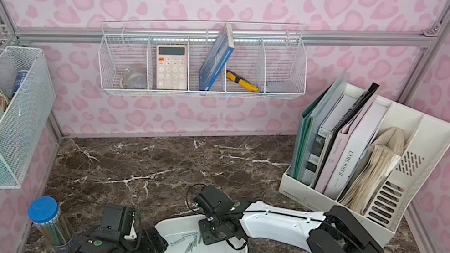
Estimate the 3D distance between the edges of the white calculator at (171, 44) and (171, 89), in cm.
12.7
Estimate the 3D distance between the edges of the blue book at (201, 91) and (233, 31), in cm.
18.6
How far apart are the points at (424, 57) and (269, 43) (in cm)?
46.9
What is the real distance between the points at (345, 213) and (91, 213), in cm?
74.2
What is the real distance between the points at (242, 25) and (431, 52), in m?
0.559
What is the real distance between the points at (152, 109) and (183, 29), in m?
0.316
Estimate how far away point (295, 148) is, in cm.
92.1
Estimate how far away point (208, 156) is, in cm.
117.5
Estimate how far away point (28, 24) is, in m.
0.957
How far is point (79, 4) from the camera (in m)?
0.920
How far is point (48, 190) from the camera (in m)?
1.090
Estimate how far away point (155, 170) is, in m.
1.139
